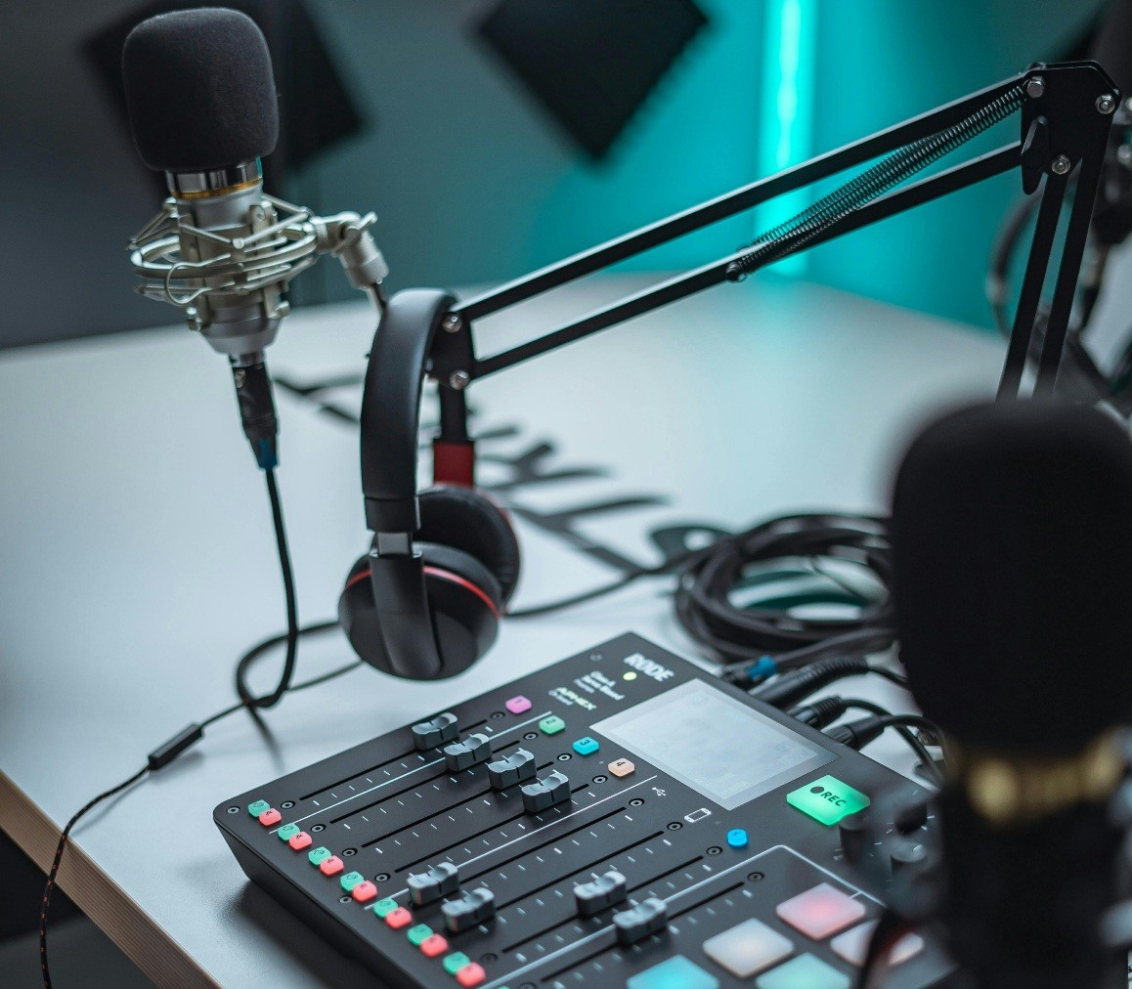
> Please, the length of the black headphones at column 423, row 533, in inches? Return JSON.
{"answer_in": 7.1}
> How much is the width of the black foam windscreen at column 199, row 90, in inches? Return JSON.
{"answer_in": 2.6}
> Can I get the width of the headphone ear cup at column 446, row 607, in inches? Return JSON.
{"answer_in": 3.0}
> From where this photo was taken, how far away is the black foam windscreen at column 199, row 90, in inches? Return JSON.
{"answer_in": 34.8}
